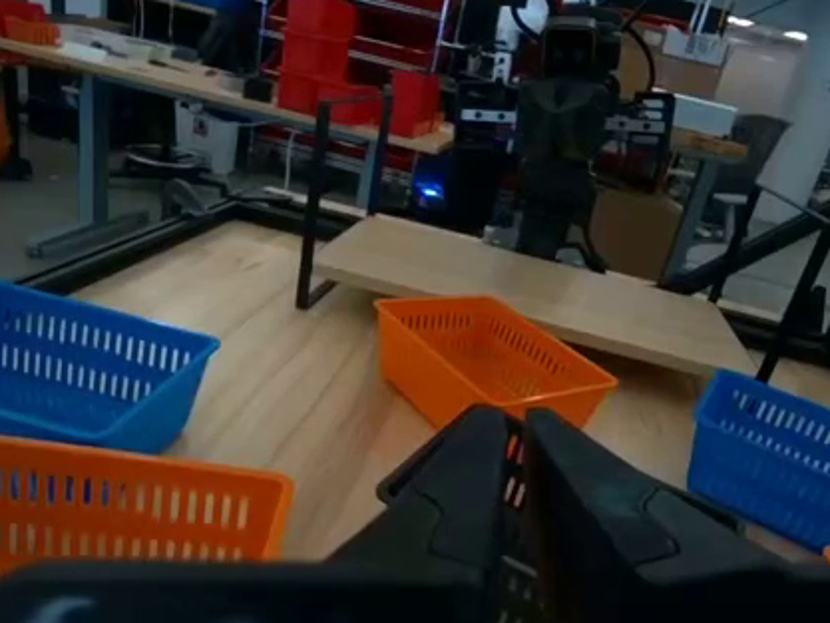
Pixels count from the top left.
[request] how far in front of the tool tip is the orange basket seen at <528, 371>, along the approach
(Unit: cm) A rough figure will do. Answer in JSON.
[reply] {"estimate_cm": 38}
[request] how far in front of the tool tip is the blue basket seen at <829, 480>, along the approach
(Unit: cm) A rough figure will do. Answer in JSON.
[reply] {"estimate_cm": 24}
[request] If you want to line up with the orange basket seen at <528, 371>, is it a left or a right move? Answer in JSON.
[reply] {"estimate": "right"}
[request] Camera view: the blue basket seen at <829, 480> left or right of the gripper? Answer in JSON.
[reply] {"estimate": "right"}
